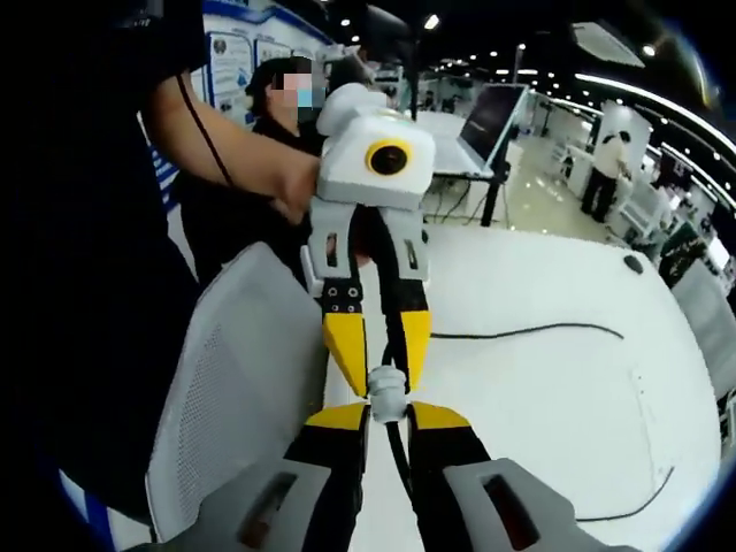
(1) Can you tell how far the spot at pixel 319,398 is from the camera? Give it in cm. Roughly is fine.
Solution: 32 cm
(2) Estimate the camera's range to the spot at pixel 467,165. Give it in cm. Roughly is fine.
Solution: 51 cm
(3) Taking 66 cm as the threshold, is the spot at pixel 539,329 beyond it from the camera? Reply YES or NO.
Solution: NO
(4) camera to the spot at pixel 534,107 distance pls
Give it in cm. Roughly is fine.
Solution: 352 cm
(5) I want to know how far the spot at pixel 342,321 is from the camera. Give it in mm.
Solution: 129 mm
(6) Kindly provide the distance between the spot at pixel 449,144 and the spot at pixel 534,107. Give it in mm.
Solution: 5628 mm
